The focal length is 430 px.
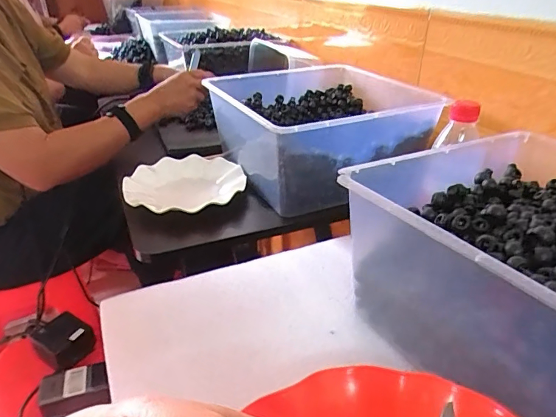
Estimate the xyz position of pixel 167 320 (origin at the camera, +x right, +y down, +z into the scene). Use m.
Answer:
(-0.110, 0.111, 0.428)

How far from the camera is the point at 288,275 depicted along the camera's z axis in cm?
49.0

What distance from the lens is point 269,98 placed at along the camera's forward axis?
788 millimetres

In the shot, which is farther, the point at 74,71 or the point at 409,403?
the point at 74,71

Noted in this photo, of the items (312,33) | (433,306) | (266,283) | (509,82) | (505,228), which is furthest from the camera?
(312,33)

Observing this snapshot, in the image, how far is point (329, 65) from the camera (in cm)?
83.4

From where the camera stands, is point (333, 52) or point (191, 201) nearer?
point (191, 201)

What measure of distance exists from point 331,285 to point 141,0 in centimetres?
178.1

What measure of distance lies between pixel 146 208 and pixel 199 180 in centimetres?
13.1

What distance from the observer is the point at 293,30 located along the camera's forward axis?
112.4 cm

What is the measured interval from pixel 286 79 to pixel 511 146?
41.8 cm

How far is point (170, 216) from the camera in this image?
1.969 feet

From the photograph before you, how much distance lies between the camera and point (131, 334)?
0.41m

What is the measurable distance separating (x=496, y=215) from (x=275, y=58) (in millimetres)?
628

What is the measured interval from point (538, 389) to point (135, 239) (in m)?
0.47

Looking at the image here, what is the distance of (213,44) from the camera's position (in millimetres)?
1026

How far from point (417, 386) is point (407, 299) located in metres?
0.09

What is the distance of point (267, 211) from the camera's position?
0.64m

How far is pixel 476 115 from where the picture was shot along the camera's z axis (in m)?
0.50

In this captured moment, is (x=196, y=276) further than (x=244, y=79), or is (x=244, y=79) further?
(x=244, y=79)

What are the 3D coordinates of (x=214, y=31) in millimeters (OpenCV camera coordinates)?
(-157, -436, 1065)

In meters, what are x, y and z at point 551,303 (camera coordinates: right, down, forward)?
(0.151, 0.053, 0.239)

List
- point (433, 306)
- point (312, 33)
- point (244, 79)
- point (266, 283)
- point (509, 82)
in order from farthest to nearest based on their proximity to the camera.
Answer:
point (312, 33) → point (244, 79) → point (509, 82) → point (266, 283) → point (433, 306)
